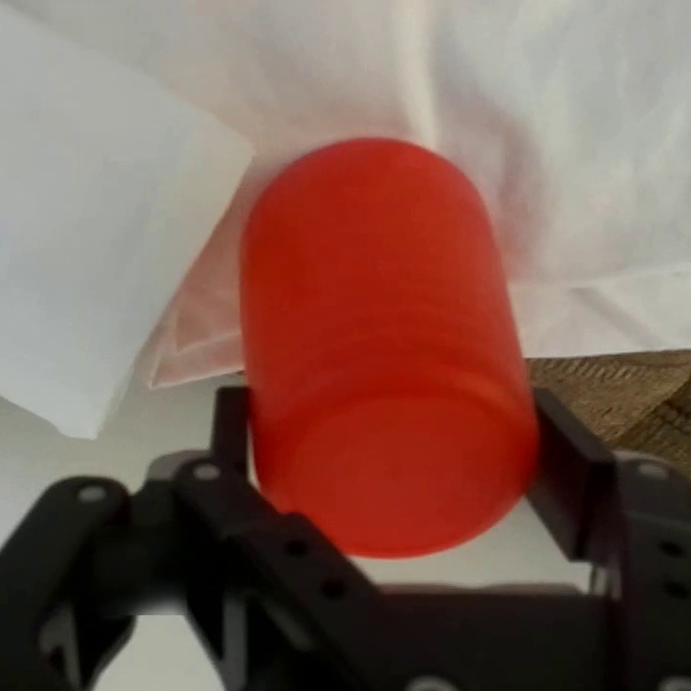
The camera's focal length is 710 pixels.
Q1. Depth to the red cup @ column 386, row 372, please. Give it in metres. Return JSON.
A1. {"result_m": 0.141}

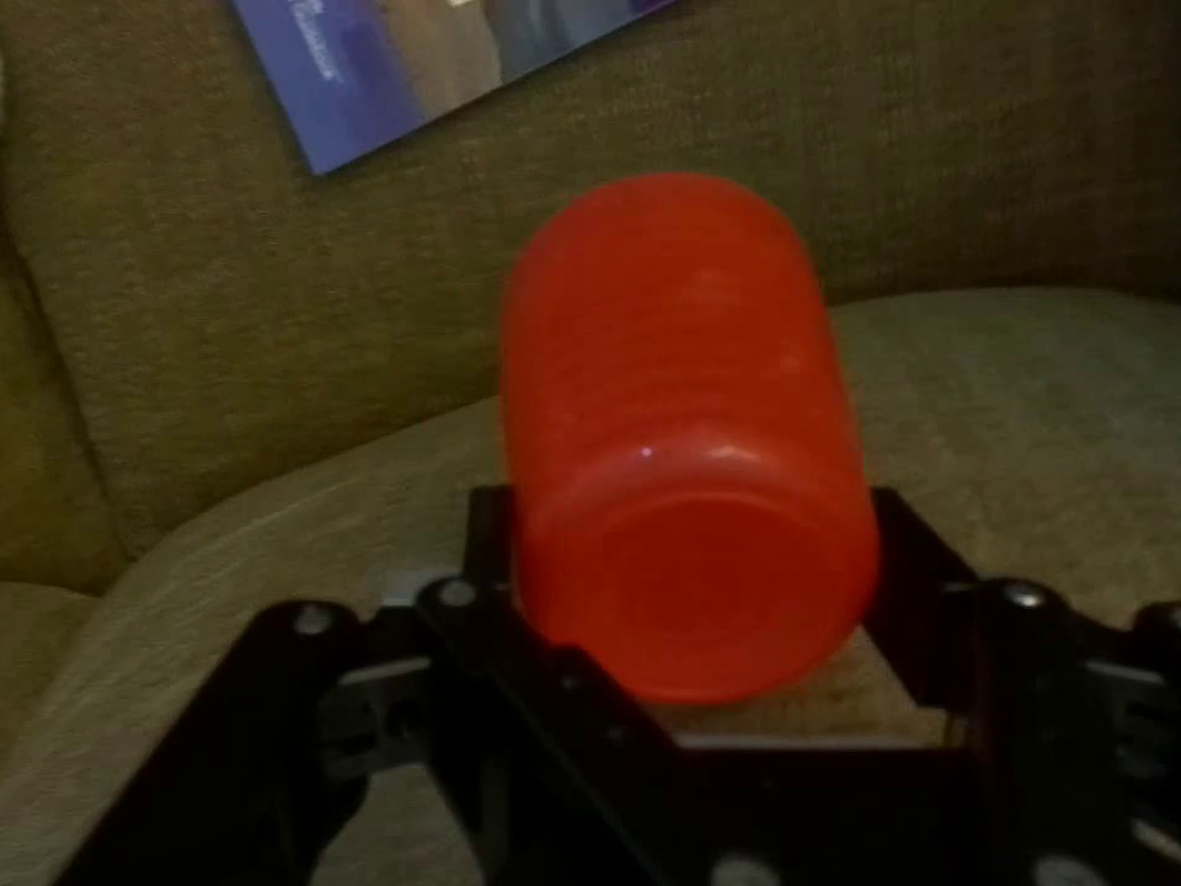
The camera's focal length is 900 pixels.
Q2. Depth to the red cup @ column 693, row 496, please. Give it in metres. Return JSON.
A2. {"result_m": 0.134}

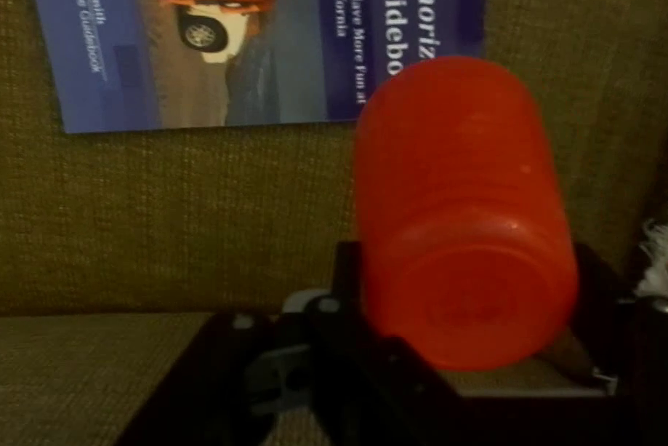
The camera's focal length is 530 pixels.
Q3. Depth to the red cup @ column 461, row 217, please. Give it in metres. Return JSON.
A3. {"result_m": 0.133}

